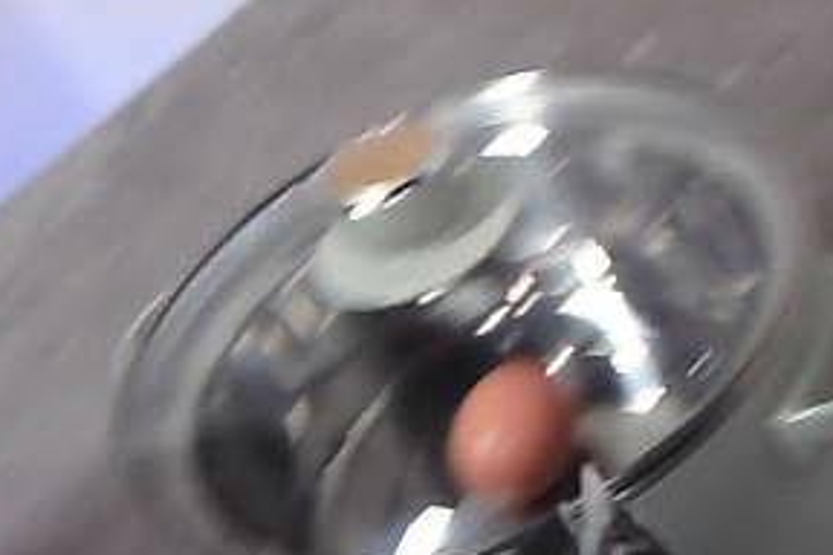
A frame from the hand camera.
Question: Please state whether the brown egg is down or up from the lid in the image frame.
A. up
B. down
Answer: B

Question: Is the measured width of the brown egg below 100 millimetres?
A. No
B. Yes
Answer: B

